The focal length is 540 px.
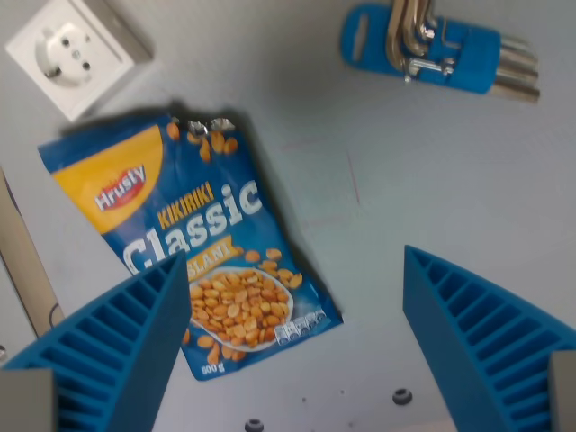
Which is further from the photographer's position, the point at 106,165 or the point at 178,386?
the point at 178,386

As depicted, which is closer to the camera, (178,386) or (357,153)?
(357,153)

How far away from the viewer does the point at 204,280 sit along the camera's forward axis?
0.417 m

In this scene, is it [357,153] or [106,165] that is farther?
[357,153]

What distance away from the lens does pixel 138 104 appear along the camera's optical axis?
41.2 centimetres

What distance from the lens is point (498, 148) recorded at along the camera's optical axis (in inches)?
16.56

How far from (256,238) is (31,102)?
19.6cm

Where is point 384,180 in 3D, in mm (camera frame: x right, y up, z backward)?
(74, 33, -429)

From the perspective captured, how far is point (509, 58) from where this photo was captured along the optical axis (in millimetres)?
386

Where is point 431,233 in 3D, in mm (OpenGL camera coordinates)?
(114, -10, -444)

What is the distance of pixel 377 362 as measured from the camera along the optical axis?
1.578 ft

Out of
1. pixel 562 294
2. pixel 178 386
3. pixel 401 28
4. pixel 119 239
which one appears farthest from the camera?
pixel 178 386

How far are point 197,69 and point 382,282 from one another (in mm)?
225

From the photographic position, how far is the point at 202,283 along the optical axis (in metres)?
0.418

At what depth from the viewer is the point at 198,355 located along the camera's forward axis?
45.3 centimetres

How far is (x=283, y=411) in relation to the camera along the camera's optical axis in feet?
1.635

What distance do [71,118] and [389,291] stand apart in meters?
0.279

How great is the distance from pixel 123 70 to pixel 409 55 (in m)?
0.195

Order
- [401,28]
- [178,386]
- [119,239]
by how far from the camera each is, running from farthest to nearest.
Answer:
[178,386] → [119,239] → [401,28]

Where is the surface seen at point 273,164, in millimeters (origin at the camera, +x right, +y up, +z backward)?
(-14, 45, -426)

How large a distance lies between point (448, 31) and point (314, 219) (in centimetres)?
16.9

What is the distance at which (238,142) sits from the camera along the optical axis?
38.2 centimetres

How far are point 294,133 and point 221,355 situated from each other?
19.2 cm
